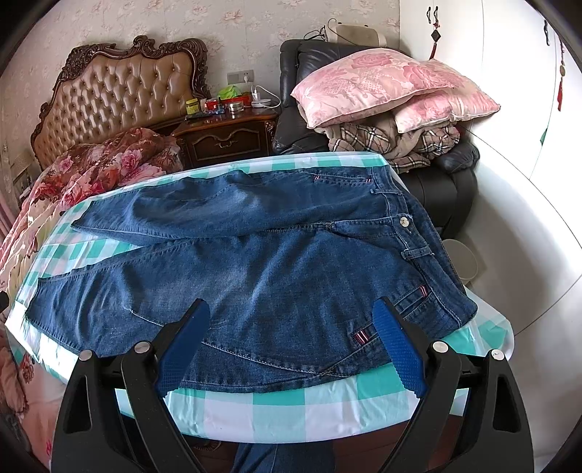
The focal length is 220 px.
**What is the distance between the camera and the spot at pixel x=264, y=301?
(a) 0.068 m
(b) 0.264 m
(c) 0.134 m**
b

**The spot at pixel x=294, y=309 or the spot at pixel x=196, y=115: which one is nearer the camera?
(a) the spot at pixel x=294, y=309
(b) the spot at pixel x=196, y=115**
a

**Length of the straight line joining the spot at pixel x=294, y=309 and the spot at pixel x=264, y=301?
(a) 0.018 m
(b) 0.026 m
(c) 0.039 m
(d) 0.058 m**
c

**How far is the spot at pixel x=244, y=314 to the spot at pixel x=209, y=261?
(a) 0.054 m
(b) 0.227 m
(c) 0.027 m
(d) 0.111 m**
d

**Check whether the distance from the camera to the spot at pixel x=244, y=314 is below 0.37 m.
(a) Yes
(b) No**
a

